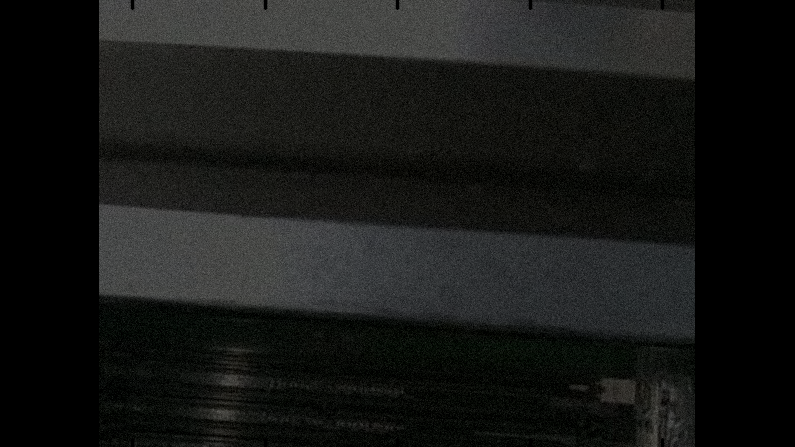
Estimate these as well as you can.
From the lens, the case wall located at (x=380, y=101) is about 1.9 inches away.
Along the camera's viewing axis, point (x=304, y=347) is 7.6 inches out.
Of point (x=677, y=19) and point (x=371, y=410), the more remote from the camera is point (x=677, y=19).
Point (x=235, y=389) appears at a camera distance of 7.4 inches.
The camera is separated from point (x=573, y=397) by 7.3 inches.
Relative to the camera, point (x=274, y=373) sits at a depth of 7.5 inches.
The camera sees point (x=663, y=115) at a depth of 1.9 inches.
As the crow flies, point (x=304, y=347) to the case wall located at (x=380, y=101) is 6.0 inches.
